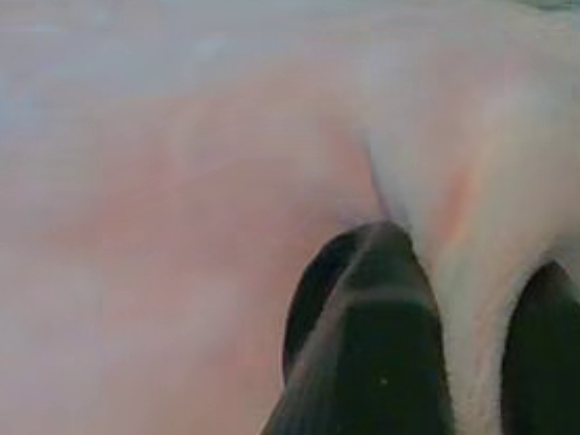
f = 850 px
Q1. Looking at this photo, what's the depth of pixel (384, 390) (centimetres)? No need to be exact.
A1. 6 centimetres.

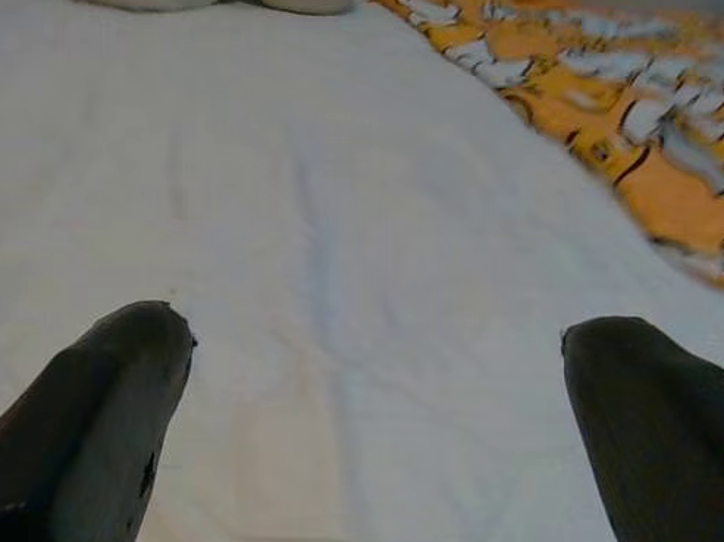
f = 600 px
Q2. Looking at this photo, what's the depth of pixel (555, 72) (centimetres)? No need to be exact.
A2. 80 centimetres.

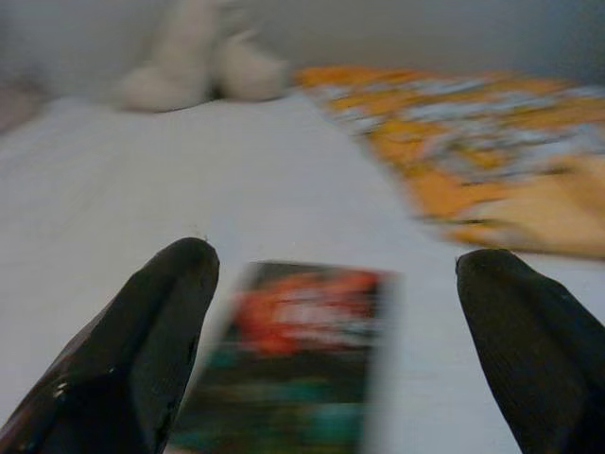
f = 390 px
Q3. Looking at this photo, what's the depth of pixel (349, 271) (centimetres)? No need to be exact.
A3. 40 centimetres.

